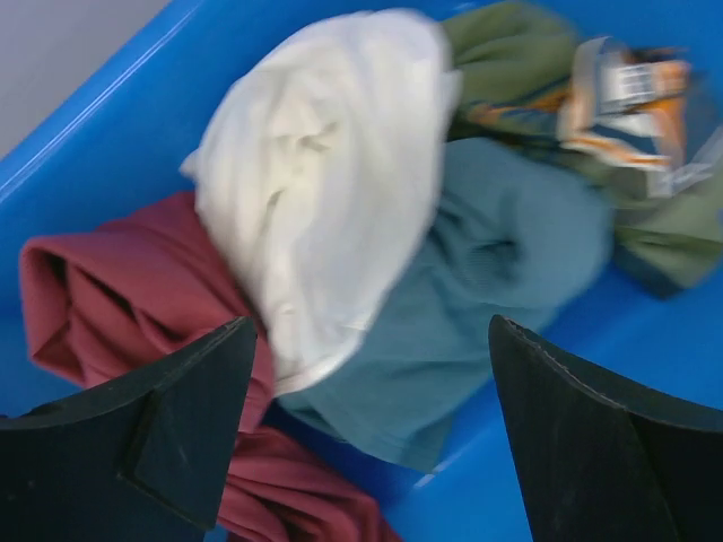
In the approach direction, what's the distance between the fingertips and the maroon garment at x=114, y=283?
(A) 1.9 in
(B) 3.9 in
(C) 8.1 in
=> (A)
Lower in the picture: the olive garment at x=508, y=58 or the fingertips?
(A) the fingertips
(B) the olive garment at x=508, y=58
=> (A)
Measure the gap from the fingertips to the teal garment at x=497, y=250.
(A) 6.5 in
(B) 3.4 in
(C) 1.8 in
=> (B)
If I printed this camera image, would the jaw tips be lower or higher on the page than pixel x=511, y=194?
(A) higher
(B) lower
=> (B)
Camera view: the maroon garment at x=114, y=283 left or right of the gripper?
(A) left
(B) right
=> (A)
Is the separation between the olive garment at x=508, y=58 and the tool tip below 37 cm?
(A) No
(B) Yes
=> (B)
